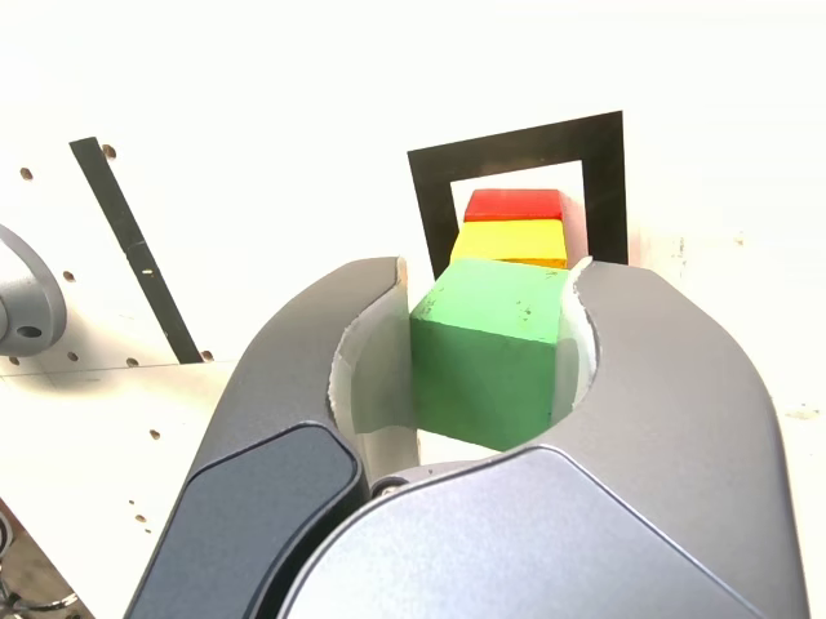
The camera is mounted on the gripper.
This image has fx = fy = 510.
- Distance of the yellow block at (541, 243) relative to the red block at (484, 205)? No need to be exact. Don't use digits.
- four centimetres
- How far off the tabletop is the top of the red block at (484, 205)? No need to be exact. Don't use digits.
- four centimetres
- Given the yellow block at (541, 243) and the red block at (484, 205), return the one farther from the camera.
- the red block
